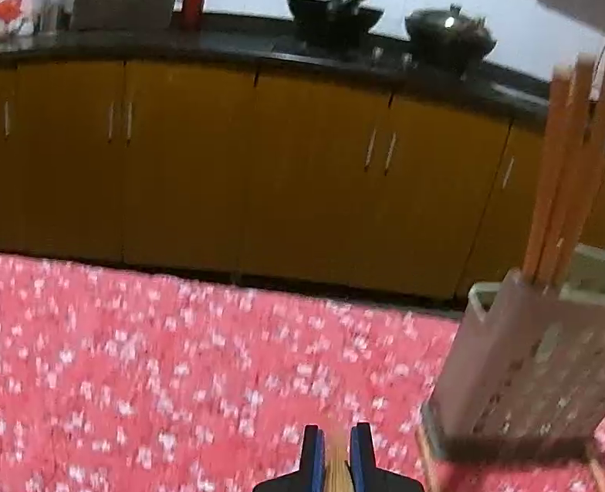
Estimate how far pixel [214, 370] lies from the black countertop at pixel [154, 44] in the physical scene.
[1] 0.63 metres
[2] 1.16 metres
2
Distance of the perforated beige plastic utensil holder at pixel [544, 359] from camera < 0.1 metres?
[1] No
[2] Yes
1
How far would I have to move to get from pixel [493, 79] to pixel [246, 1] in a straight line?
[1] 1.02 metres
[2] 0.66 metres
1
What distance is the black countertop at pixel [154, 44] from the camera at?
[1] 1.76 metres
[2] 1.22 metres
[3] 2.55 metres
2
